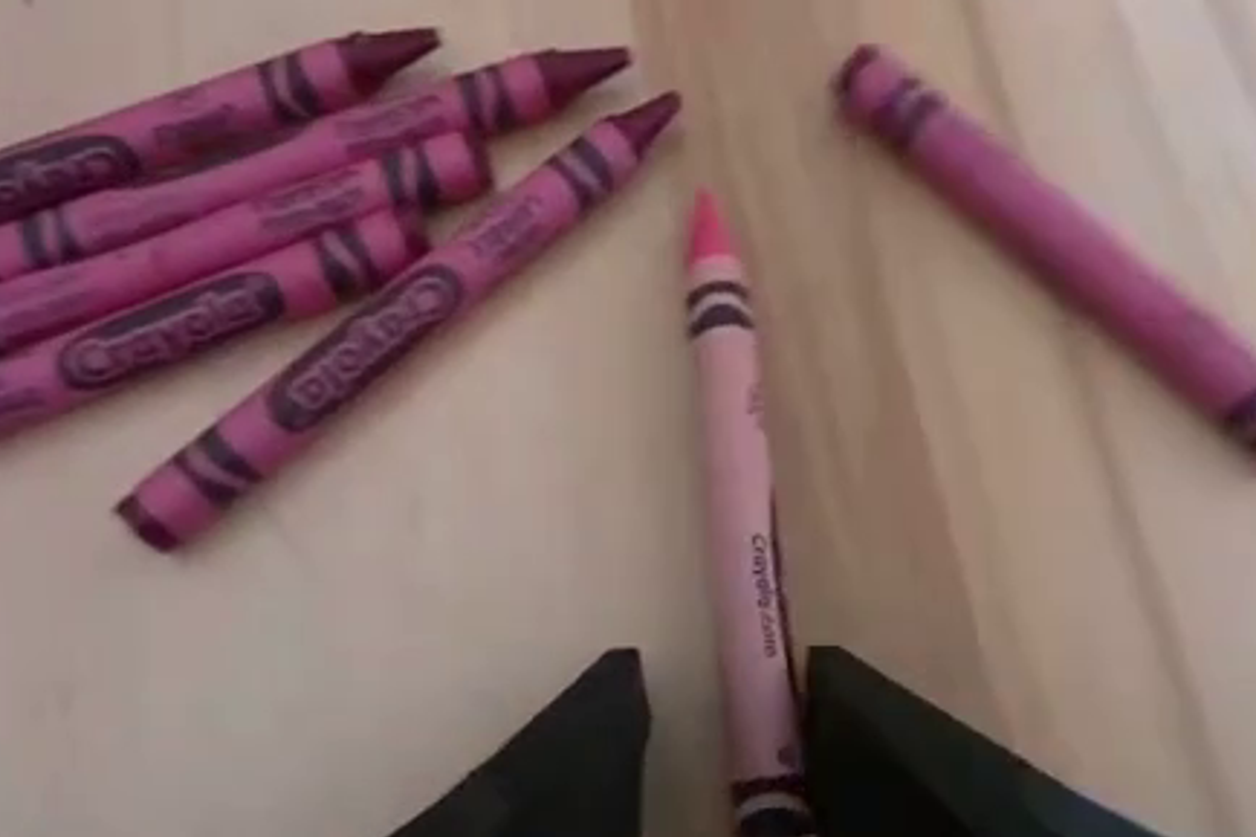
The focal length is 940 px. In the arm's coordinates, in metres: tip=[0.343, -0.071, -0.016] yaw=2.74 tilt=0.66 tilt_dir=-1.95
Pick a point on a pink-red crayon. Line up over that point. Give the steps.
Pink-red crayon: at (742, 548)
Going straight down, the gripper lands at: (734, 683)
Error right in the image ≈ 0.000 m
Error up in the image ≈ 0.013 m
Image right, in the arm's axes = (cos(yaw), sin(yaw)) = (cos(2.74), sin(2.74)) = (-0.920, 0.391)
Image up, in the arm's axes = (-sin(yaw), cos(yaw)) = (-0.391, -0.920)
Move = error right × image right + error up × image up = 0.000 × (-0.920, 0.391) + 0.013 × (-0.391, -0.920) = (-0.005, -0.012) m
Target = tip + move = (0.343, -0.071) + (-0.005, -0.012) = (0.338, -0.083) m
Distance to move = √((-0.005)² + (-0.012)²) = 0.013 m
Lined up before moving (within 0.02 m)? 0.013 < 0.02, so yes
